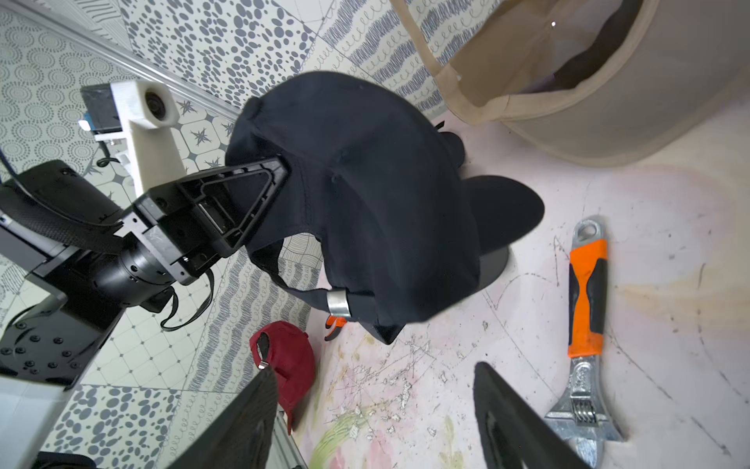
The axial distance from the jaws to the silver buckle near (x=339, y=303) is 7.7 centimeters.
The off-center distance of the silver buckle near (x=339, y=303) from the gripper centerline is 2.3 centimeters left.
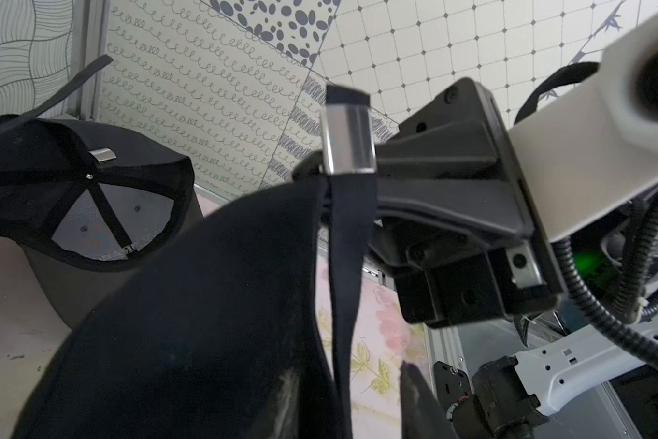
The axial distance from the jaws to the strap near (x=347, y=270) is 1.3 centimeters.
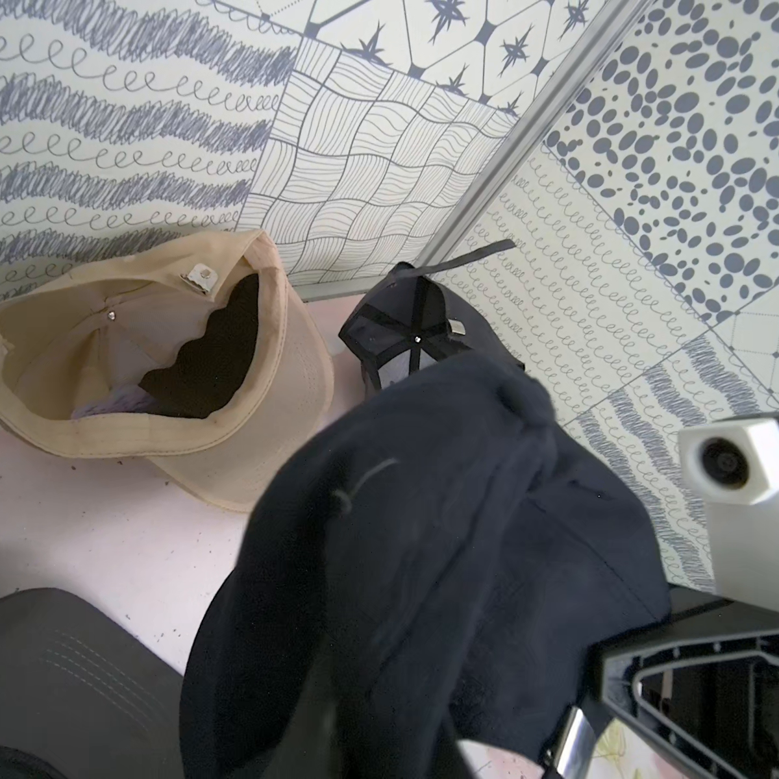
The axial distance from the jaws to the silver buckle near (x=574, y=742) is 1.6 centimeters.
